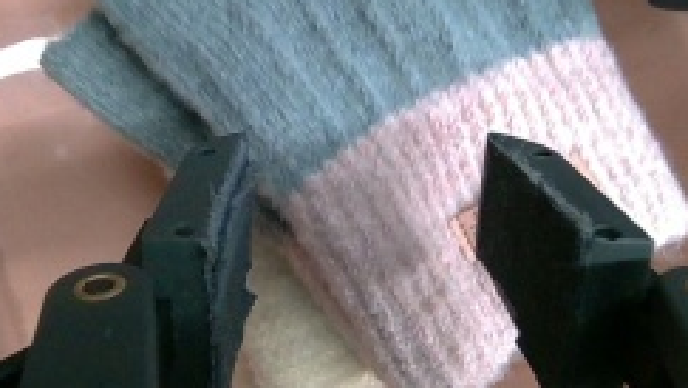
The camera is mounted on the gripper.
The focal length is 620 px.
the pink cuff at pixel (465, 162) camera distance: 127 mm
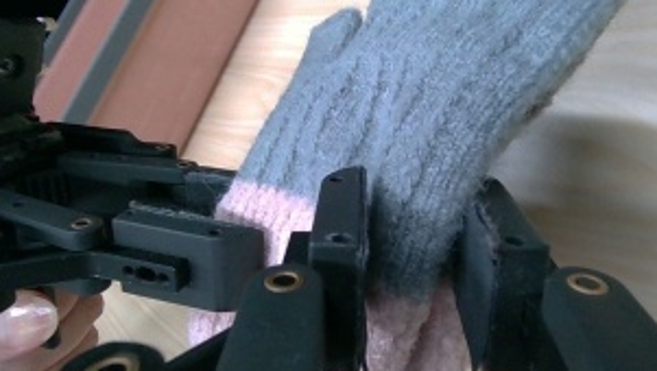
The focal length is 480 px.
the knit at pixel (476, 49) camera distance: 96 mm
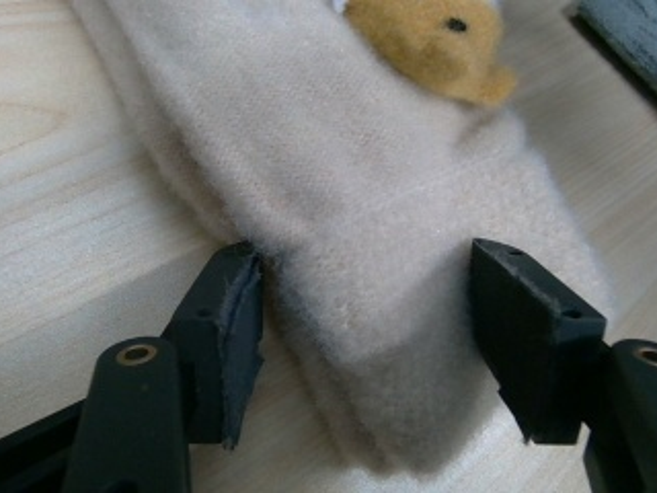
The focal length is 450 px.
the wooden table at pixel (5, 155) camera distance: 104 mm
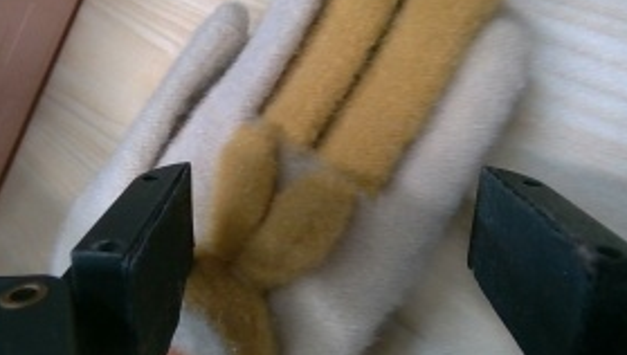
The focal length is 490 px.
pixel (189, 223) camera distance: 92 mm
